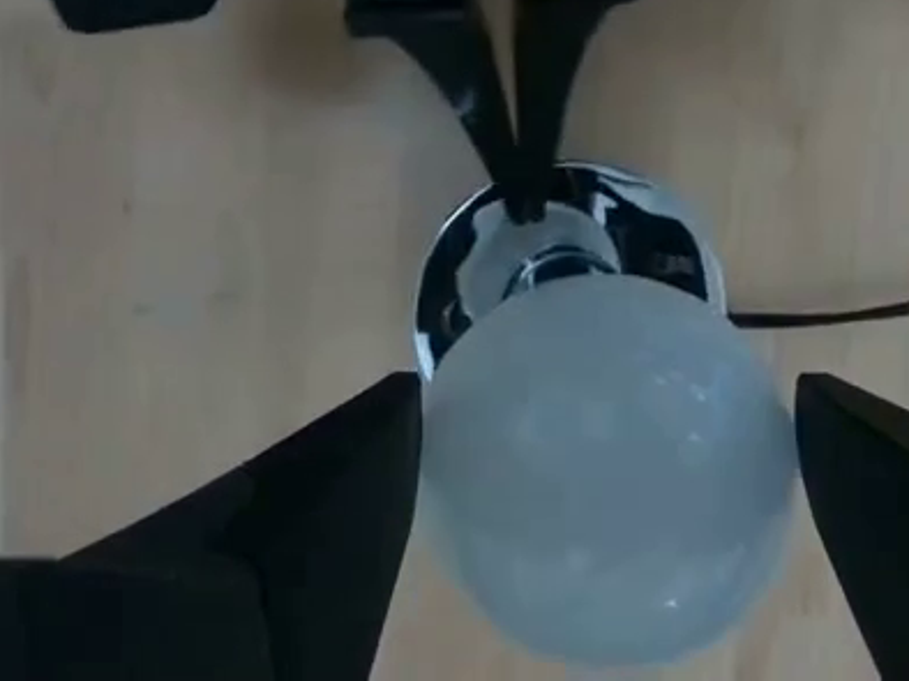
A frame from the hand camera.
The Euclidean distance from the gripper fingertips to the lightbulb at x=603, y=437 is 0.3 in.
